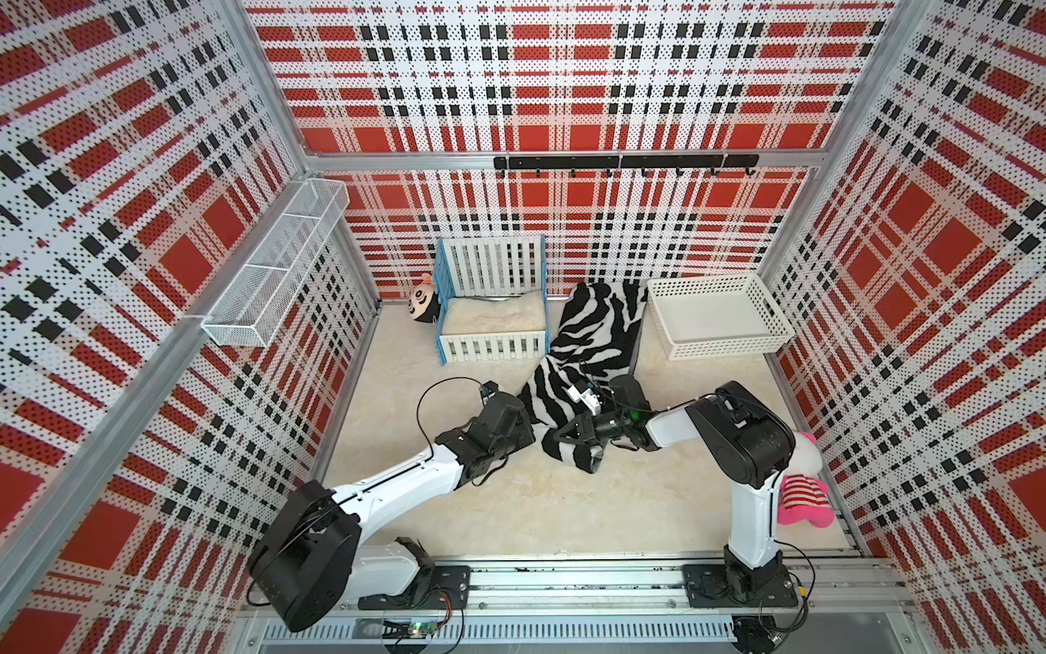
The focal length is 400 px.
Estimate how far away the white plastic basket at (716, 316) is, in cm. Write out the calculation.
Opposite edges: (652, 320), (781, 311)
True size ~ 36.6 cm
Size in pixels = sqrt((781 - 652)**2 + (320 - 311)**2) = 129 px
Depth = focal length * true size / size in pixels = 400 * 36.6 / 129 = 113.5 cm
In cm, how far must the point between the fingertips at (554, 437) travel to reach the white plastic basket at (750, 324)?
70.1
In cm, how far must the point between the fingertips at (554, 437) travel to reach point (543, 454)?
4.7
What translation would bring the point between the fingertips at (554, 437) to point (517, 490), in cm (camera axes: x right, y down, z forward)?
-8.3, 10.8, -3.1
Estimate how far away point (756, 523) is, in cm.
58.8
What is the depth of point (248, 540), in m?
0.758
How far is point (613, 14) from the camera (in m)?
0.723
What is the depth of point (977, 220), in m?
0.619
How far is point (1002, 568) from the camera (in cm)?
59.0
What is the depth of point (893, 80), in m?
0.772
